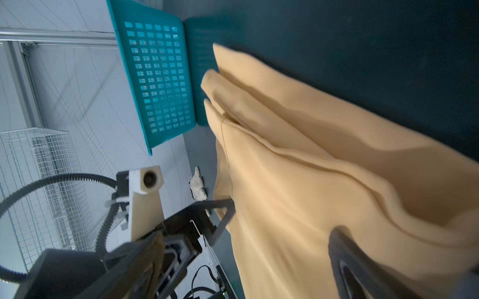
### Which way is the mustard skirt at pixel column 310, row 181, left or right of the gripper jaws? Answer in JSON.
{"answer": "right"}

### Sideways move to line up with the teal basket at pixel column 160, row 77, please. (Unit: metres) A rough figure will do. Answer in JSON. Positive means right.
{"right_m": -0.14}

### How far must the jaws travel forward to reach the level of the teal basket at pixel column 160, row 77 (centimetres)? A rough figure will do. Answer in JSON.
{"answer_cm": 25}

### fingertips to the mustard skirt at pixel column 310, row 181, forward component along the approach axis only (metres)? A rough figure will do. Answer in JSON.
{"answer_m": 0.02}

